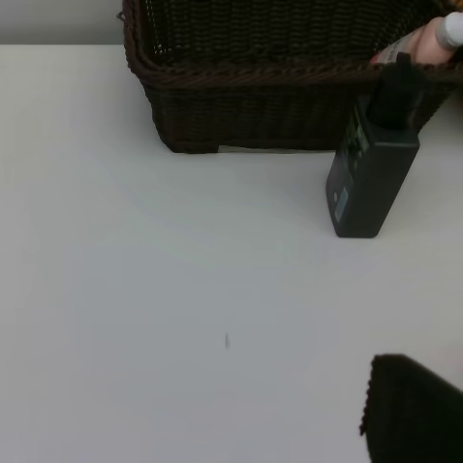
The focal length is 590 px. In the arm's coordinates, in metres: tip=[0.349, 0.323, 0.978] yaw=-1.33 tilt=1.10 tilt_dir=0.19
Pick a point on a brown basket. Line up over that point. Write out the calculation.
Brown basket: at (253, 73)
Where the gripper would land: below the image
Offset right in the image ≈ 0.087 m
Offset up in the image ≈ 0.331 m
Image right, in the arm's axes = (cos(yaw), sin(yaw)) = (cos(-1.33), sin(-1.33)) = (0.238, -0.971)
Image up, in the arm's axes = (-sin(yaw), cos(yaw)) = (0.971, 0.238)
Move = offset right × image right + offset up × image up = 0.087 × (0.238, -0.971) + 0.331 × (0.971, 0.238) = (0.342, -0.006) m
Goal = tip + move = (0.349, 0.323) + (0.342, -0.006) = (0.691, 0.317) m
Length of the move = √(0.342² + (-0.006)²) = 0.342 m
Lined up before the move (within 0.02 m)? 0.342 ≥ 0.02, so no
